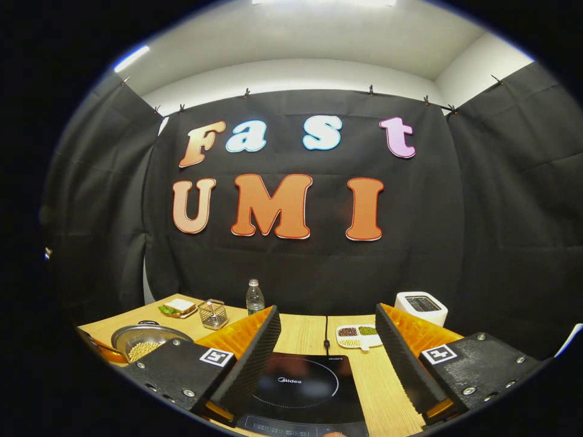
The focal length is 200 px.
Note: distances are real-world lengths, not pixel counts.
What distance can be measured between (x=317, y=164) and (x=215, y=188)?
1.744 feet

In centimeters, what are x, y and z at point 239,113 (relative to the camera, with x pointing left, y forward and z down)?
(33.6, 97.4, -69.6)

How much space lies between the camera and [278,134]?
3.114 ft

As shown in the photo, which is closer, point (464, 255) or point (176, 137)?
point (464, 255)

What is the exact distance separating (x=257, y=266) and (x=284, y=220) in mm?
279

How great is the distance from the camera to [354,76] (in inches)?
41.02

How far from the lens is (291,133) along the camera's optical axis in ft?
3.088

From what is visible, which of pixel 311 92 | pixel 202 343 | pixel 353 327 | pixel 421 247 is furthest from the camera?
pixel 311 92

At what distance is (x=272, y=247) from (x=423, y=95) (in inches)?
61.25

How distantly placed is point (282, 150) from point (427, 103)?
1.049 metres

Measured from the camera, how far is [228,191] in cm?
94.3

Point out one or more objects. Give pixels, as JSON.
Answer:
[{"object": "cooktop", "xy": [300, 388]}, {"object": "pot", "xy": [145, 343]}]

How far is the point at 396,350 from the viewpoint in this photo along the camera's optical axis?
0.073 metres

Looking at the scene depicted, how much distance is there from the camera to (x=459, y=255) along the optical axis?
717mm

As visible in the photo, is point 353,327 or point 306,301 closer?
point 353,327

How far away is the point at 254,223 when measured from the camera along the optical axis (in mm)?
923

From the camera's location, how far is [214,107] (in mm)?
1001

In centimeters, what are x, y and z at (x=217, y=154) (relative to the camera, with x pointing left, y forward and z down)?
(41.3, 96.2, -38.8)
